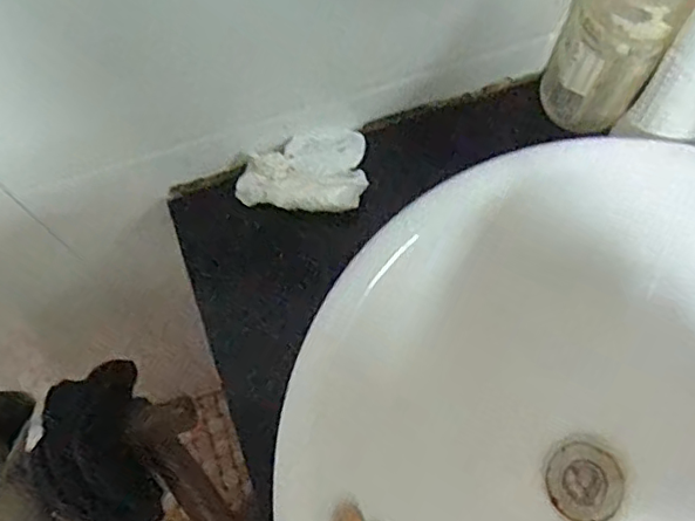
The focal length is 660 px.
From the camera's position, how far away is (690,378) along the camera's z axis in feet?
1.704

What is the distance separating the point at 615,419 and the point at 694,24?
0.999ft

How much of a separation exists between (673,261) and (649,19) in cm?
18.9

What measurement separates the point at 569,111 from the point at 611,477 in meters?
0.290

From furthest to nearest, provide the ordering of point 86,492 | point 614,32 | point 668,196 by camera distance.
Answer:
point 86,492 > point 668,196 > point 614,32

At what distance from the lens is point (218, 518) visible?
0.696m

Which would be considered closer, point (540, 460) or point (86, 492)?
point (540, 460)

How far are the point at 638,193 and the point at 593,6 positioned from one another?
0.142m

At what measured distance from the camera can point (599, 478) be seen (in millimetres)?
527

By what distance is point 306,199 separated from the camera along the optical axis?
50.1 cm

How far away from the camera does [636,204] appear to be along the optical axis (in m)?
0.497

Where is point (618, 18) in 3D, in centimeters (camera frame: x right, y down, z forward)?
(16.6, -14.9, 41.5)

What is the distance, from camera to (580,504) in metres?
0.525

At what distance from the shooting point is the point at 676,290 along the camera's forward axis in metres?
0.515

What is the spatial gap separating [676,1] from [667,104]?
64 millimetres

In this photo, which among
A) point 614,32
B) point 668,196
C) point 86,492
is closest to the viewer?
point 614,32

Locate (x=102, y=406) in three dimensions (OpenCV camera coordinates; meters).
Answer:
(-0.243, 0.145, 0.648)

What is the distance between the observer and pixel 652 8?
40.6 centimetres

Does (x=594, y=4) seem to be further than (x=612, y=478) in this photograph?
No

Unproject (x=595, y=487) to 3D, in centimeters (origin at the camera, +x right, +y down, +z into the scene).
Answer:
(19.7, 18.1, 52.6)

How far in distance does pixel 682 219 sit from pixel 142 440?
524 mm

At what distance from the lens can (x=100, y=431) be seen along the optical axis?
646 mm

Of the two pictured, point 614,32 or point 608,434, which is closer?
point 614,32
